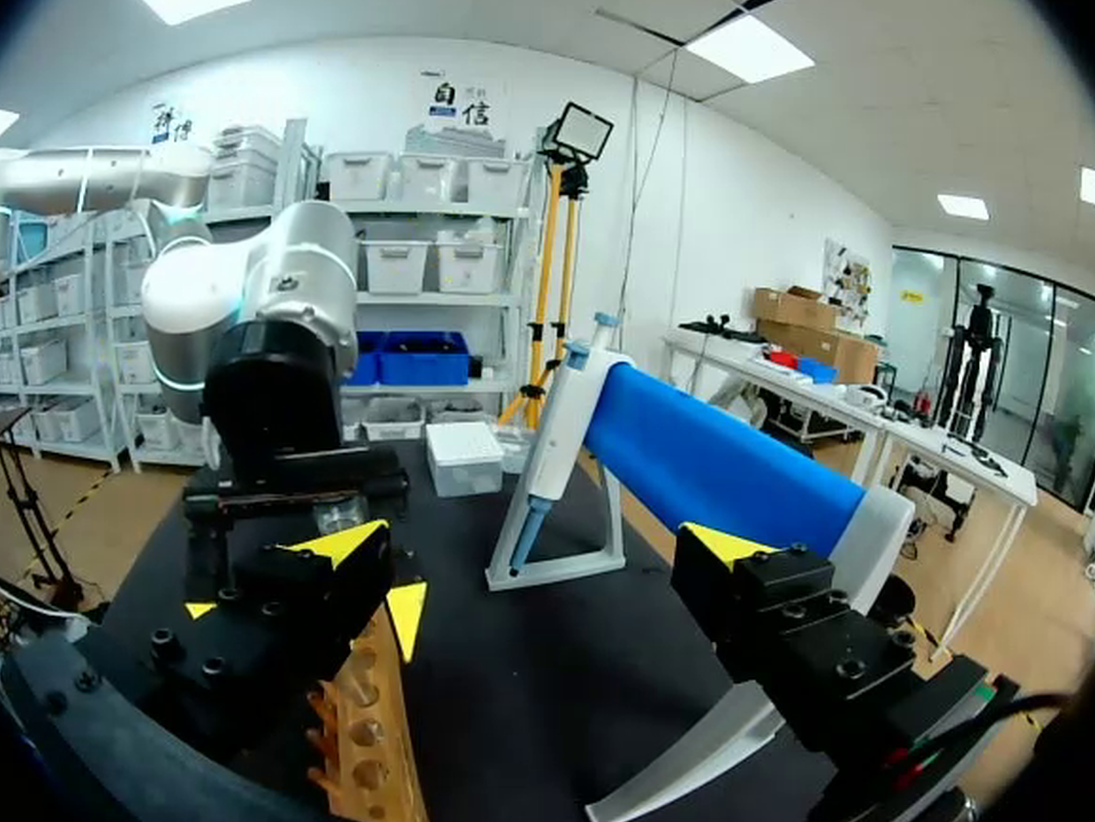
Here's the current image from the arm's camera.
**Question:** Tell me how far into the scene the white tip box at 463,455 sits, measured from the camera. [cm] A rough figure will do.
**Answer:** 57 centimeters

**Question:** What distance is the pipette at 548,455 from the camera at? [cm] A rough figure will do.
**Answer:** 29 centimeters

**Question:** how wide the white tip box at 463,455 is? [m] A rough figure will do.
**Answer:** 0.11 meters

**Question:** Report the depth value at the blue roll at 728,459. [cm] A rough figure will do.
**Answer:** 17 centimeters

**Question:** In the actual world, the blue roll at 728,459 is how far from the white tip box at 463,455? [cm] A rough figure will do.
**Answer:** 45 centimeters

